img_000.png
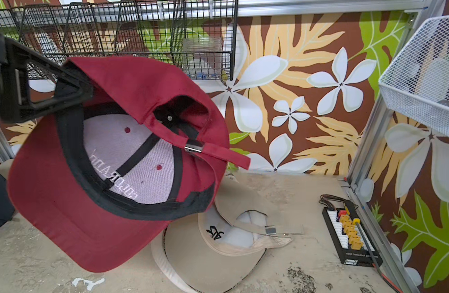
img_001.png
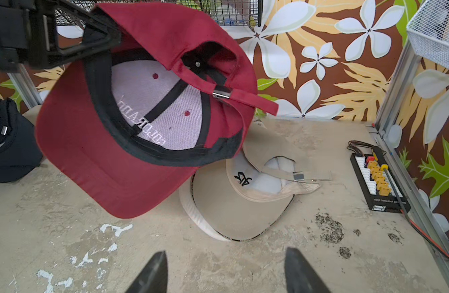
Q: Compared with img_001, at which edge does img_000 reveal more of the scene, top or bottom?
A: top
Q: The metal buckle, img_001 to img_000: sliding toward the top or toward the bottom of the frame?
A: toward the bottom
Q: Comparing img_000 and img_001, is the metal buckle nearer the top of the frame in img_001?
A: yes
